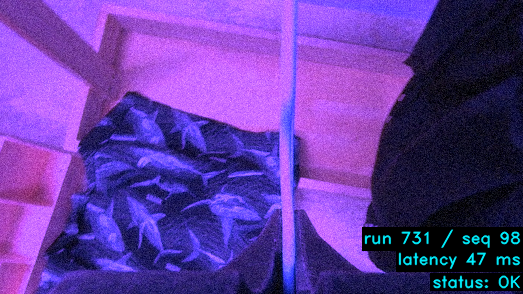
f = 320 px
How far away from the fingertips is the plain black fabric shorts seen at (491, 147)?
95 mm
